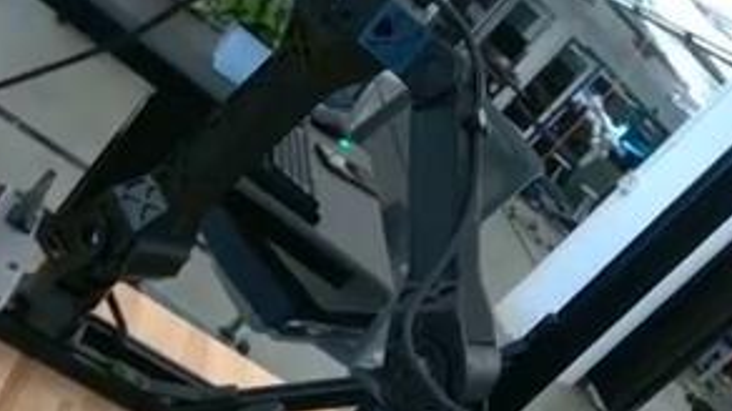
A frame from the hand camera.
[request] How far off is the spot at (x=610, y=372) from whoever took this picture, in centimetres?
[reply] 427.9 cm.
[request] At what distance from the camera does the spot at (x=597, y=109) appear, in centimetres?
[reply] 493.7 cm.
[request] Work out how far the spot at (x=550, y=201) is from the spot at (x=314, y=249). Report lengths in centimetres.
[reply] 400.5 cm.
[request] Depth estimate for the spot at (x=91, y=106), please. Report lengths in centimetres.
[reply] 329.5 cm.
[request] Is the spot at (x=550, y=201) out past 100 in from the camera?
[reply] Yes.
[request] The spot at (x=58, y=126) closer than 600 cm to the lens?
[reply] Yes.
